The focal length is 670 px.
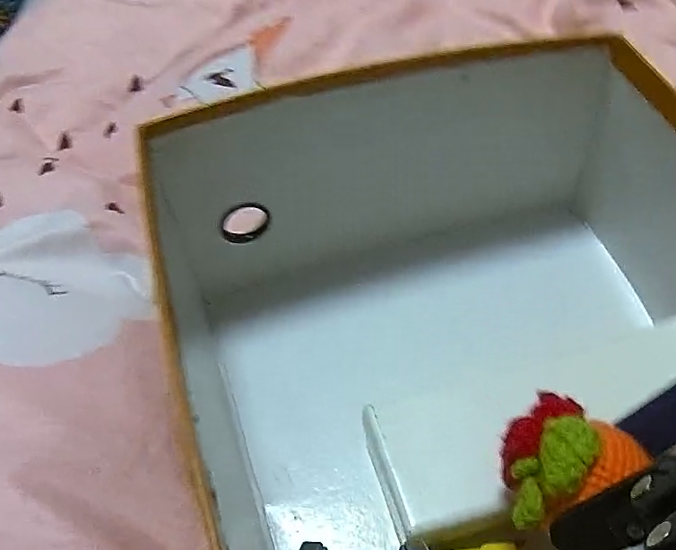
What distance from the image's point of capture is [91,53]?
514 millimetres

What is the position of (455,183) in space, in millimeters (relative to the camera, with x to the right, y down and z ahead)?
(58, -47, 330)

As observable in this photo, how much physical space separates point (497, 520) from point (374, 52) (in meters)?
0.318

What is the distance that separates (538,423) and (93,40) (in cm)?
48.8

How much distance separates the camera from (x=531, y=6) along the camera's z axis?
1.443ft

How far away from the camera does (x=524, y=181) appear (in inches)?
13.42

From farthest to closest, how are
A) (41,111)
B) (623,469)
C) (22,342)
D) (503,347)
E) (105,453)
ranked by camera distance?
1. (41,111)
2. (503,347)
3. (22,342)
4. (105,453)
5. (623,469)

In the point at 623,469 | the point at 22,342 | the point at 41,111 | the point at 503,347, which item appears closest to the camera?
the point at 623,469

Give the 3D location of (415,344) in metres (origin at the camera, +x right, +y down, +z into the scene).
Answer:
(0.037, 0.033, 0.316)

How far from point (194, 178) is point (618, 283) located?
8.59 inches

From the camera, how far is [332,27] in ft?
1.514

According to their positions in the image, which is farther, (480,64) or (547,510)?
(480,64)

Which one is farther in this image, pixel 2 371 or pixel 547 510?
pixel 2 371

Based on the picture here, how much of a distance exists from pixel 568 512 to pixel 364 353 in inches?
5.95

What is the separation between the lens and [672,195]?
274 mm

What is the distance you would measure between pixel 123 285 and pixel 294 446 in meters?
0.116

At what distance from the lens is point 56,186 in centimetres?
38.1

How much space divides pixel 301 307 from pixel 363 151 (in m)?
0.085

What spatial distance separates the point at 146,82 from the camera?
47.9 cm

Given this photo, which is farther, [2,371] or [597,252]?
[597,252]

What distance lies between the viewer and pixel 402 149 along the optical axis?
304 mm

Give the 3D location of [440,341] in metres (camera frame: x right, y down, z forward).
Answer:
(0.049, 0.031, 0.316)

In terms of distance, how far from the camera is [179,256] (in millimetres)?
276
